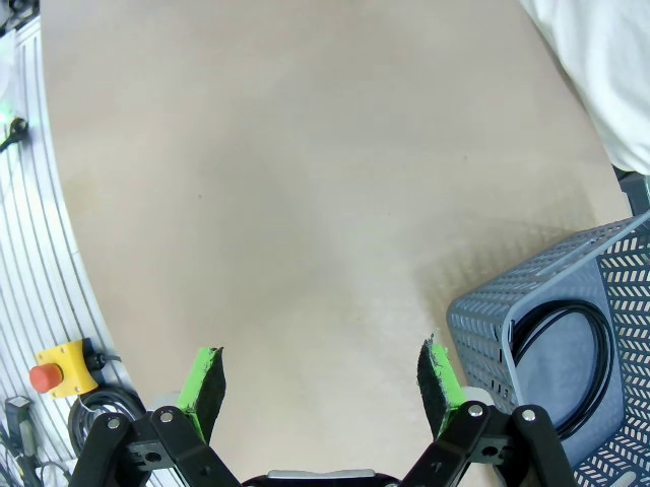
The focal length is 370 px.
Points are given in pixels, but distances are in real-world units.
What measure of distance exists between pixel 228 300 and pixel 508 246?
27.7 centimetres

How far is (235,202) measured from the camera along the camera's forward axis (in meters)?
0.328

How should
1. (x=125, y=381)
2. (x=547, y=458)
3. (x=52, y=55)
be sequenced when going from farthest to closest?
(x=125, y=381) > (x=52, y=55) > (x=547, y=458)

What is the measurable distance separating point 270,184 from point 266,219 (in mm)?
33

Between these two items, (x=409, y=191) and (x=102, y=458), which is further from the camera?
(x=409, y=191)

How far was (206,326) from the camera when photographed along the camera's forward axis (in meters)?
0.322

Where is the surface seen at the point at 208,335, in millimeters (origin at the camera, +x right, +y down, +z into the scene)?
(-108, 77, 322)

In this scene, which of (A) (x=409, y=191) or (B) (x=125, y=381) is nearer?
(A) (x=409, y=191)

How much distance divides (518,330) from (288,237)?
24.6cm

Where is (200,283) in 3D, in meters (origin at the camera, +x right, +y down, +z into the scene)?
(-0.114, 0.029, 0.323)

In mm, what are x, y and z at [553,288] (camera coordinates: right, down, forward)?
(241, 39, 337)

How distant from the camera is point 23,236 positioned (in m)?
0.449

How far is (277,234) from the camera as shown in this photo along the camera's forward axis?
328mm

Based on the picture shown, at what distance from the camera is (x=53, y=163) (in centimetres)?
45.5

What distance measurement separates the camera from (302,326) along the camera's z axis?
1.071 feet

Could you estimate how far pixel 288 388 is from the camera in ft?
1.062

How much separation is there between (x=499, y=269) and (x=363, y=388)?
0.176m

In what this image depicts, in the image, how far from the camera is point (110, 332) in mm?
317

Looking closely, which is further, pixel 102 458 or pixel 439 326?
pixel 439 326

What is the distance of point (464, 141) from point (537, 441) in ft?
1.061

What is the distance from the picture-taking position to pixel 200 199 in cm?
32.6

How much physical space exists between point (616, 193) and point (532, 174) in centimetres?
14.0

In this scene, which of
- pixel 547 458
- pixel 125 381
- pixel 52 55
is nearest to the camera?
pixel 547 458
